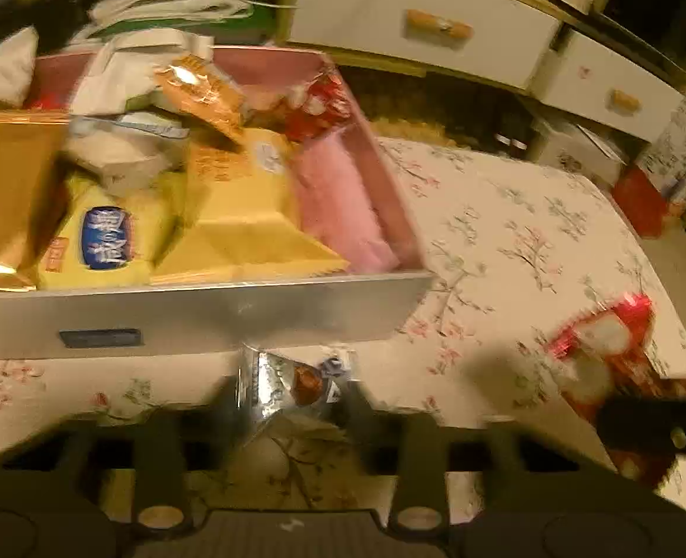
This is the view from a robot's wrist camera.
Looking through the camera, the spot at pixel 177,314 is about 15cm away.
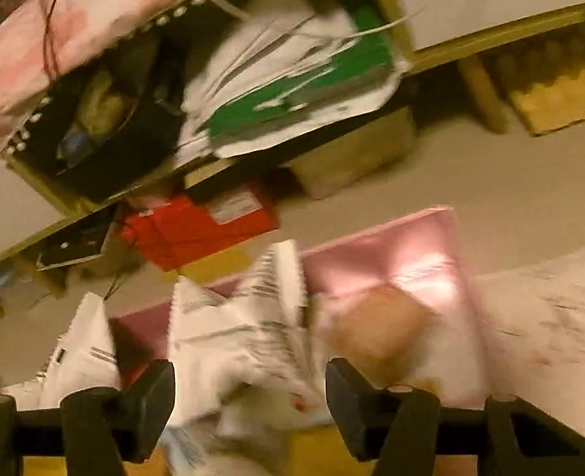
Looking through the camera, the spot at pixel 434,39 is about 52cm away.
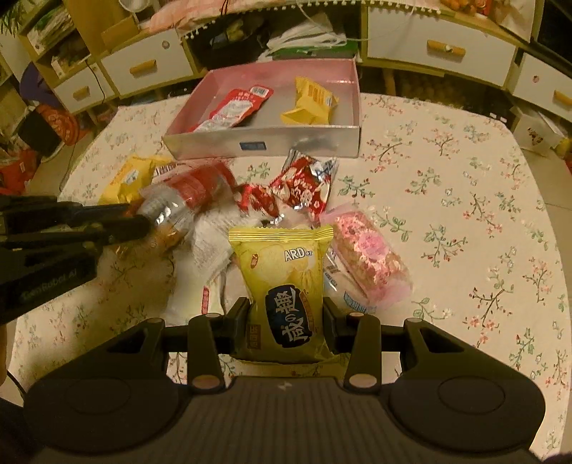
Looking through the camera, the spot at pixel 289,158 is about 29cm away.
